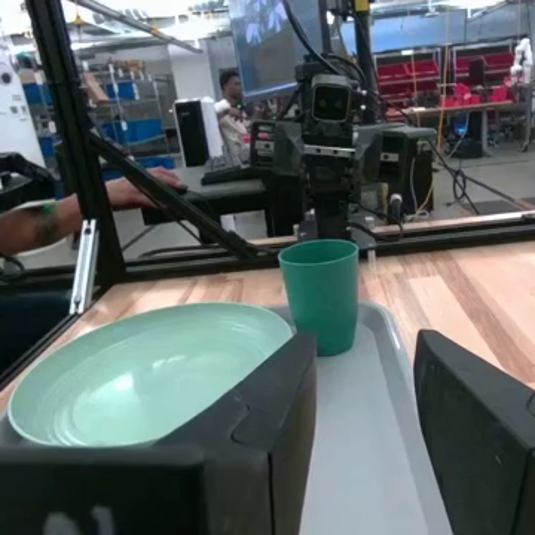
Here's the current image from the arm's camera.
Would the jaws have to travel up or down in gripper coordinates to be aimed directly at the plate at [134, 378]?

Move down.

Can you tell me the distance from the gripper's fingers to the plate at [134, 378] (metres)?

0.426 metres in a straight line.

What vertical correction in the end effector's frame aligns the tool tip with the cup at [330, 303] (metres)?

Move the gripper 0.131 metres down.

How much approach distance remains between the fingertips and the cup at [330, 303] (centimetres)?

It's 31.8 centimetres.

